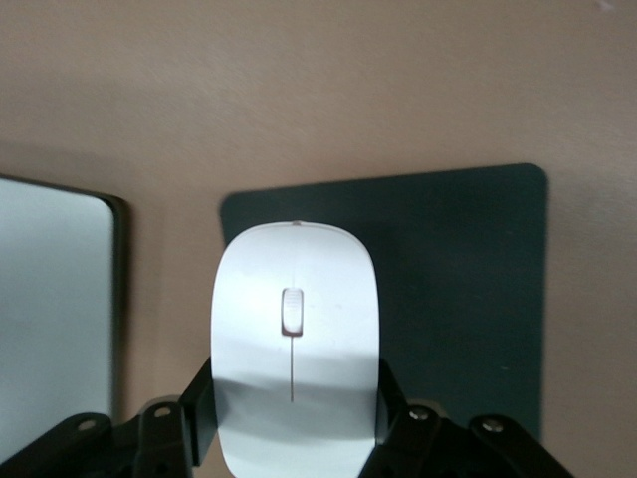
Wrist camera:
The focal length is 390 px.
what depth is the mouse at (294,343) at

The mouse at (294,343) has a depth from the camera of 122 mm.

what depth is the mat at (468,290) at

The mat at (468,290) has a depth from the camera of 196 mm.

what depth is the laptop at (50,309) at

The laptop at (50,309) has a depth from the camera of 215 mm.

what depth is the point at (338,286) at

The point at (338,286) has a depth from the camera of 121 mm.

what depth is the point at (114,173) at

The point at (114,173) has a depth from the camera of 204 mm.

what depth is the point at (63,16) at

The point at (63,16) has a depth from the camera of 188 mm.

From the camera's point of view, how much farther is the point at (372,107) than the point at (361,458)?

The camera's distance to the point at (372,107) is greater than its distance to the point at (361,458) by 50 mm.

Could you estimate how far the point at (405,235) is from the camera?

The range from the camera to the point at (405,235) is 194 mm.

